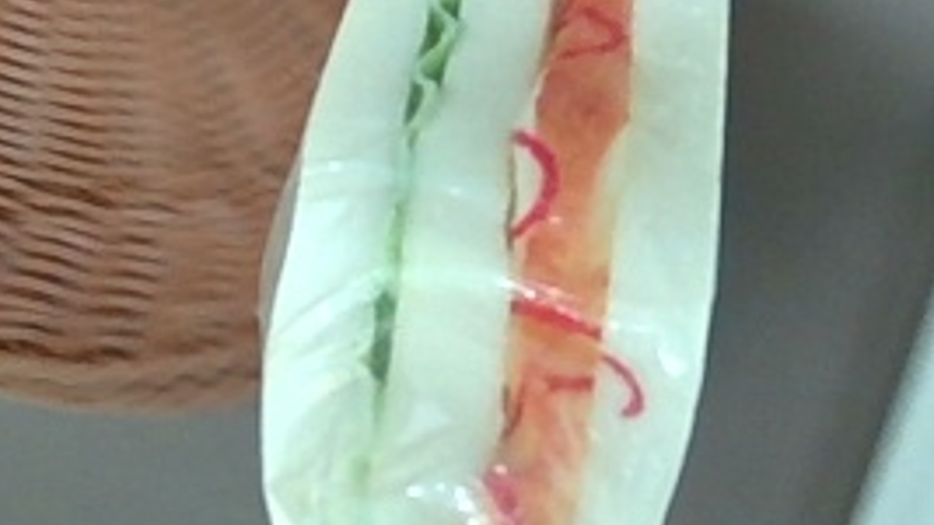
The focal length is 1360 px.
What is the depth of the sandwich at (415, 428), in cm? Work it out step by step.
Actual span ≈ 4.3 cm
Endpoints: (262, 419), (688, 445)
Apparent span = sqrt((688 - 262)^2 + (445 - 419)^2) = 427 px
Distance = focal length * actual span / apparent span = 1360 * 4.3 / 427 = 13.7 cm
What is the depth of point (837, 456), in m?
0.36
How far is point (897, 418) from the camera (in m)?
0.35
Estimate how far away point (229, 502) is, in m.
0.40
